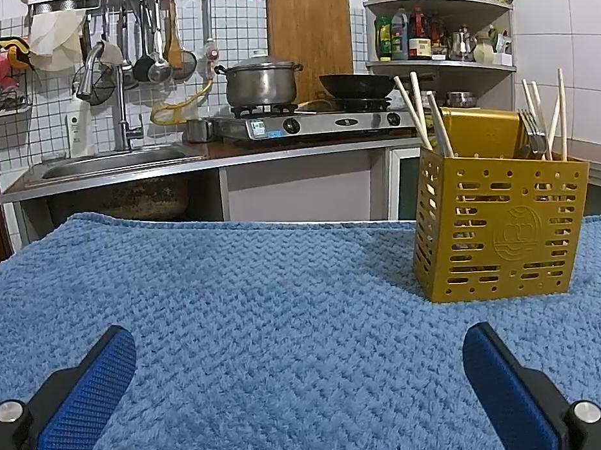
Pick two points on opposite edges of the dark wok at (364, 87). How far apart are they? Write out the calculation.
True size ≈ 27.2 cm
Edges: (324, 87), (394, 87)
Size in pixels = 394 − 324 = 70 px
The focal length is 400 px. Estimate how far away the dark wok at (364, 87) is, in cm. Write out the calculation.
Depth = focal length × true size ÷ size in pixels = 400 × 27.2 ÷ 70 = 155.4 cm
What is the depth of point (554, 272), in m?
0.32
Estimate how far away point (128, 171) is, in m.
0.97
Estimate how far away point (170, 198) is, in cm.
112.2
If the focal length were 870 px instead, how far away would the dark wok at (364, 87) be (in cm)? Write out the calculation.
Depth = focal length × true size ÷ size in pixels = 870 × 27.2 ÷ 70 = 338.1 cm
